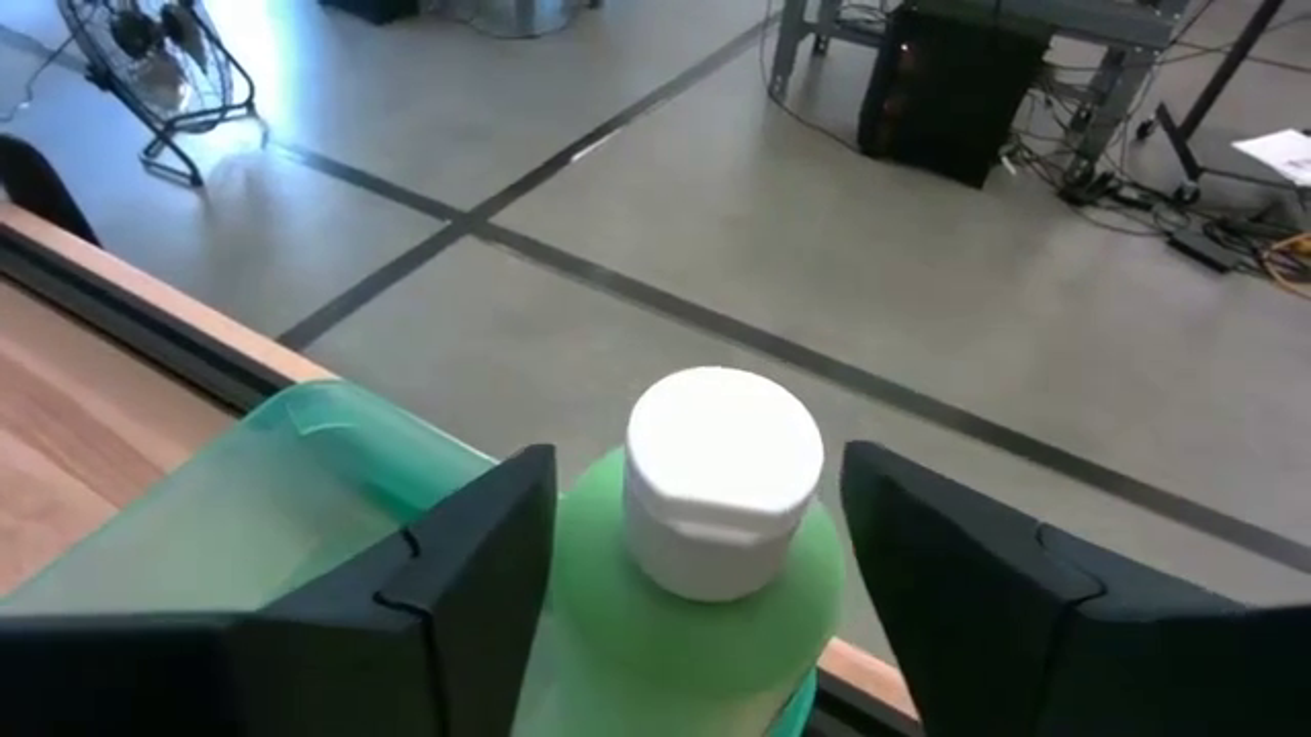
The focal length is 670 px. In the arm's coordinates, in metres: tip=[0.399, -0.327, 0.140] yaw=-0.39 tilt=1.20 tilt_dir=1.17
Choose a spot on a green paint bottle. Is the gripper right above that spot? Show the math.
Green paint bottle: pixel (705, 553)
Going straight down, the gripper lands at: (716, 473)
Gap right in the picture: about -0.003 m
Gap up in the picture: about -0.020 m
Picture right, in the arm's axes = (cos(yaw), sin(yaw)) = (cos(-0.39), sin(-0.39)) = (0.925, -0.380)
Picture up, in the arm's axes = (-sin(yaw), cos(yaw)) = (0.380, 0.925)
Move = gap right * picture right + gap up * picture up = -0.003 * (0.925, -0.380) + (-0.020) * (0.380, 0.925) = (-0.010, -0.017) m
Goal = tip + move = (0.399, -0.327) + (-0.010, -0.017) = (0.389, -0.344) m
Distance to move = sqrt((-0.010)^2 + (-0.017)^2) = 0.01972 m
Lined up (within 0.02 m)? 0.01972 < 0.02, so yes
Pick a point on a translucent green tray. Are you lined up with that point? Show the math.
Translucent green tray: pixel (308, 510)
Going straight down, the gripper lands at: (716, 473)
Gap right in the picture: about -0.133 m
Gap up in the picture: about 0.074 m (as if seen from straight overhead; perspective puts the point's pixel below the landing spot)
Picture right, in the arm's axes = (cos(yaw), sin(yaw)) = (cos(-0.39), sin(-0.39)) = (0.925, -0.380)
Picture up, in the arm's axes = (-sin(yaw), cos(yaw)) = (0.380, 0.925)
Move = gap right * picture right + gap up * picture up = -0.133 * (0.925, -0.380) + 0.074 * (0.380, 0.925) = (-0.095, 0.119) m
Goal = tip + move = (0.399, -0.327) + (-0.095, 0.119) = (0.304, -0.208) m
Distance to move = sqrt((-0.095)^2 + 0.119^2) = 0.152 m
Lined up (within 0.02 m)? 0.152 >= 0.02, so no
